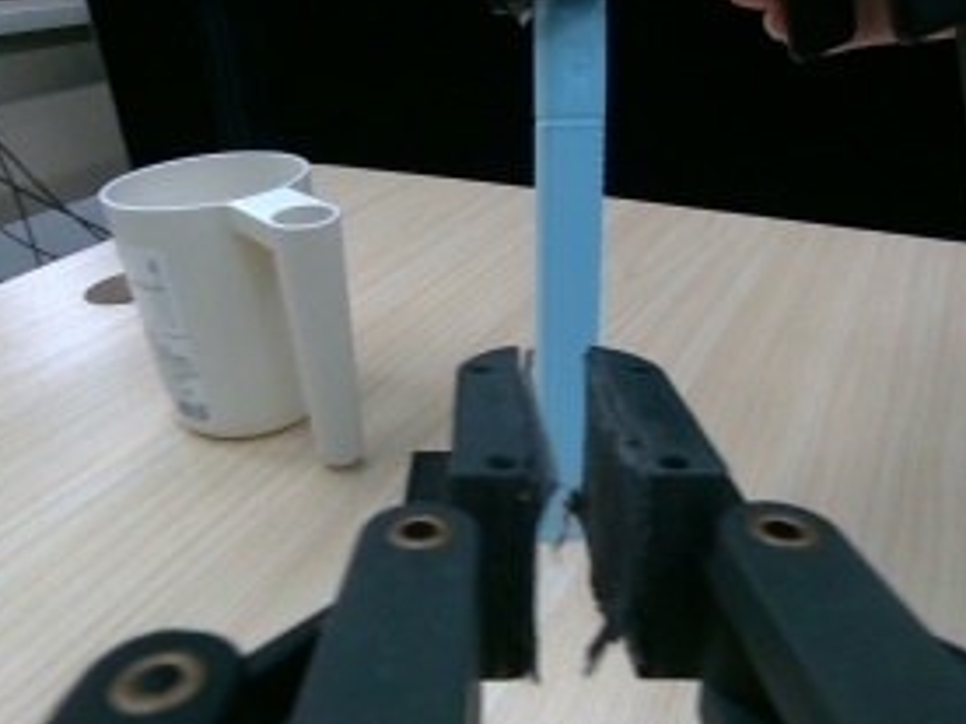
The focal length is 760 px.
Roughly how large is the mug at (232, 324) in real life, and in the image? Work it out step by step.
True size: about 11.8 cm
Endpoints: (213, 154), (245, 435)
Size in pixels = sqrt((245 - 213)^2 + (435 - 154)^2) = 283 px
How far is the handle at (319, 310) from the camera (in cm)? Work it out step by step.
True size: about 9.0 cm
Endpoints: (276, 190), (363, 430)
Size in pixels = sqrt((363 - 276)^2 + (430 - 190)^2) = 255 px
Distance from the camera = focal length * true size / size in pixels = 760 * 9.0 / 255 = 26.8 cm
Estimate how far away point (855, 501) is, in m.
0.259
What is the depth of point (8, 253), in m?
1.517
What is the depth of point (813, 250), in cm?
44.4
